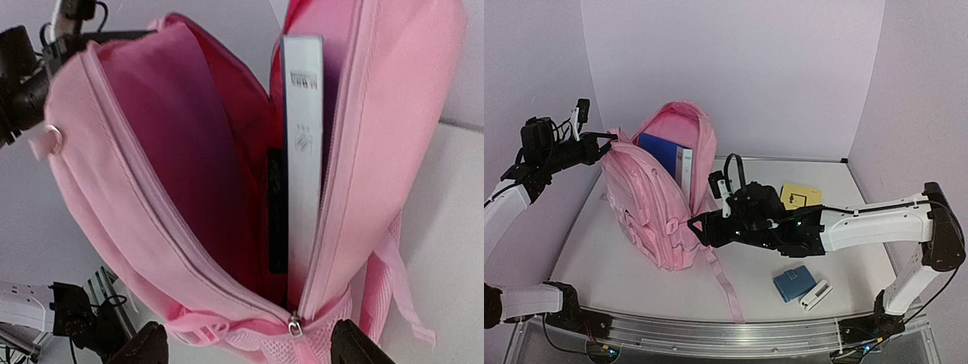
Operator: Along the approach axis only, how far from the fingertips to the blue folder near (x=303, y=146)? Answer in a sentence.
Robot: Counting only the direction the gripper points, the blue folder near (x=303, y=146) is ahead of the jaw tips by 7.4 cm.
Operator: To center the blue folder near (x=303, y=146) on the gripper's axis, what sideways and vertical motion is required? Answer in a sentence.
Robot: The alignment correction needed for the blue folder near (x=303, y=146) in the gripper's own frame is 2.4 cm to the right and 4.8 cm up.
